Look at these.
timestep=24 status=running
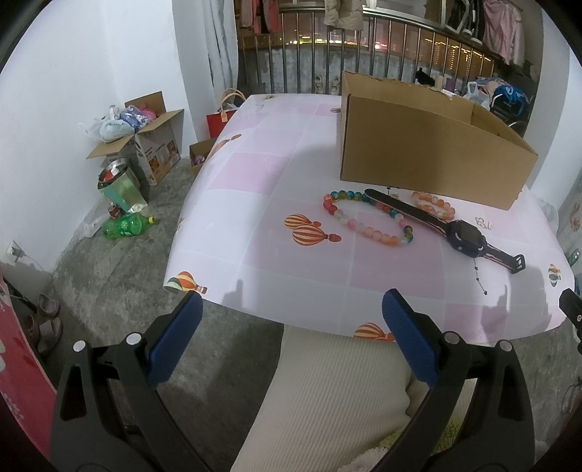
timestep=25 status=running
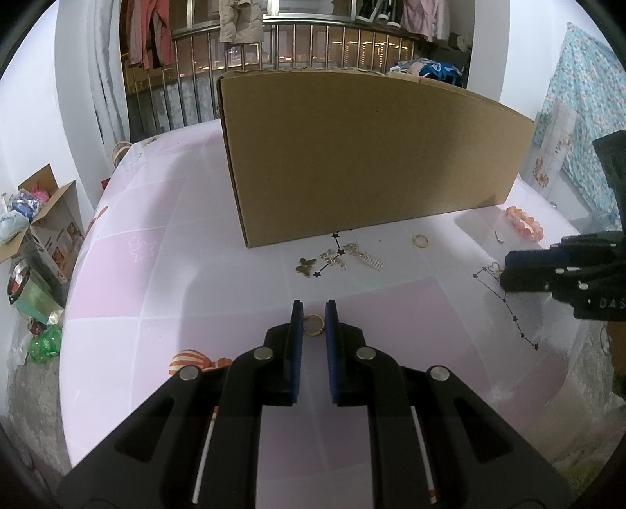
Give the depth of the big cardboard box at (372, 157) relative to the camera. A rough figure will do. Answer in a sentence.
The camera sees the big cardboard box at (372, 157) at a depth of 134 mm.
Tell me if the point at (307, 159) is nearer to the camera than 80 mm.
No
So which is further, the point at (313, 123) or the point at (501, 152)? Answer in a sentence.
For the point at (313, 123) versus the point at (501, 152), the deeper object is the point at (501, 152).
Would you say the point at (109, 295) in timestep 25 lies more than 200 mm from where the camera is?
No
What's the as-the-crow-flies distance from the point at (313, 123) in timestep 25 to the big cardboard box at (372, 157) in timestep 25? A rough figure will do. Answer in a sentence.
The vector from the point at (313, 123) in timestep 25 to the big cardboard box at (372, 157) in timestep 25 has a length of 43 mm.
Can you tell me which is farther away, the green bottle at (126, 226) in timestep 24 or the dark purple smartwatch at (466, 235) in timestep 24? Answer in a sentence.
Looking at the green bottle at (126, 226) in timestep 24 and the dark purple smartwatch at (466, 235) in timestep 24, the one further back is the green bottle.
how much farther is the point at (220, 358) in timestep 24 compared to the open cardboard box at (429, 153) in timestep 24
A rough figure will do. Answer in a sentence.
The difference in camera distance, the point at (220, 358) in timestep 24 minus the open cardboard box at (429, 153) in timestep 24, is 322 mm.
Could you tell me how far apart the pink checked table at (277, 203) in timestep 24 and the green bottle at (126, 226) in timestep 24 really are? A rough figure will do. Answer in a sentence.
The vector from the pink checked table at (277, 203) in timestep 24 to the green bottle at (126, 226) in timestep 24 has a length of 878 mm.
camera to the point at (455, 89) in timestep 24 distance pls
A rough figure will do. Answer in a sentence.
The distance from the camera to the point at (455, 89) in timestep 24 is 866 mm.
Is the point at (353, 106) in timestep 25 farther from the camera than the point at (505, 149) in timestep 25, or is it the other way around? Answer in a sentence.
Of the two, the point at (353, 106) in timestep 25 and the point at (505, 149) in timestep 25, the farther is the point at (505, 149) in timestep 25.
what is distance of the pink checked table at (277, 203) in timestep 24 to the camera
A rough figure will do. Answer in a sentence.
As far as I can tell, the pink checked table at (277, 203) in timestep 24 is 245 mm from the camera.
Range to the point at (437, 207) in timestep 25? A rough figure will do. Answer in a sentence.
The distance from the camera to the point at (437, 207) in timestep 25 is 186 mm.
